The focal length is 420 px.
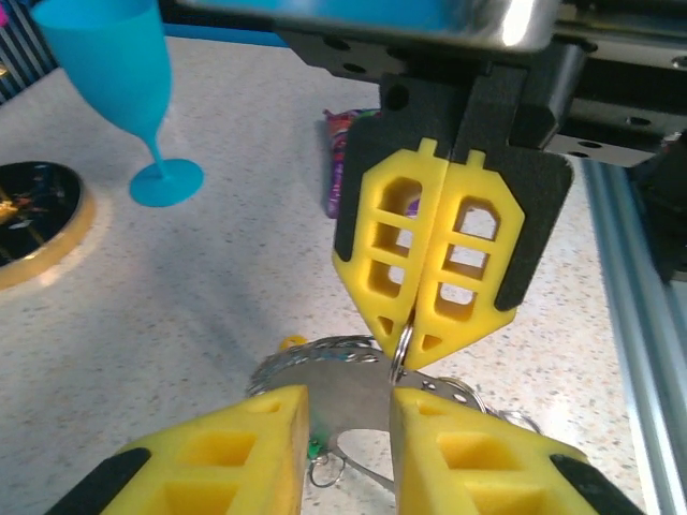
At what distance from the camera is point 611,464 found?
25.1 cm

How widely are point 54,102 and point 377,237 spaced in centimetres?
60.2

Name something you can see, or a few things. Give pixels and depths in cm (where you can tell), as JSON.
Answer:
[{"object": "blue glass", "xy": [108, 64]}, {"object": "metal rail", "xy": [633, 279], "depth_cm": 34.9}, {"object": "purple packet", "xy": [340, 150]}]

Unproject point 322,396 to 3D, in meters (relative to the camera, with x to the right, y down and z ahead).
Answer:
(-0.008, 0.053, 0.157)

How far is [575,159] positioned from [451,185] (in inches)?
16.86

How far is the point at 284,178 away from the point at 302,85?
0.19 meters

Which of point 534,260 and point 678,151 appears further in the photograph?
point 678,151

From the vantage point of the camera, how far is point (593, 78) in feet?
0.33

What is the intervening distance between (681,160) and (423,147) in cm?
38.5

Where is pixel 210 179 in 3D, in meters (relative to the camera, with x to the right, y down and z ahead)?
(-0.137, -0.080, 0.430)

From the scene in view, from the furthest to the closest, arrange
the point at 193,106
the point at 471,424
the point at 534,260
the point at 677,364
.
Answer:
the point at 193,106 > the point at 677,364 > the point at 534,260 > the point at 471,424

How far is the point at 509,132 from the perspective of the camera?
0.09 m

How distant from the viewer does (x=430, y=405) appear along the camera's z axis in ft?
0.27

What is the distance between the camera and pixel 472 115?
0.291 ft

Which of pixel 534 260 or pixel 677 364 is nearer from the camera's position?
pixel 534 260

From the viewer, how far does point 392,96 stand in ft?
0.32

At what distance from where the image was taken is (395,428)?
83mm

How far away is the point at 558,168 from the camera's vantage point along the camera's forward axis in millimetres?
86
